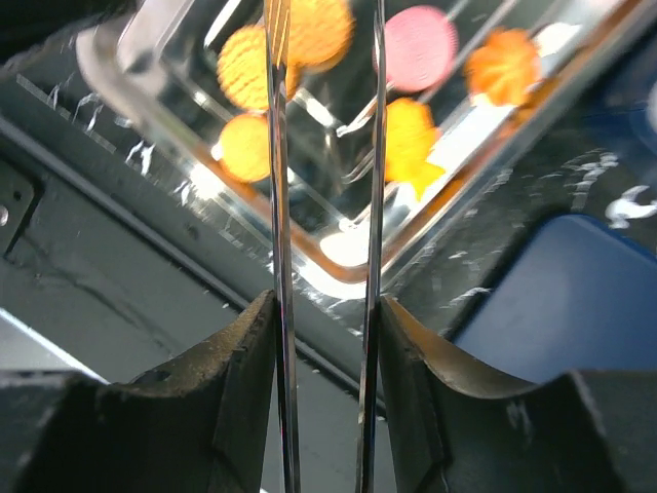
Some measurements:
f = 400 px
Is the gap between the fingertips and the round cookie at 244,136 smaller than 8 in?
yes
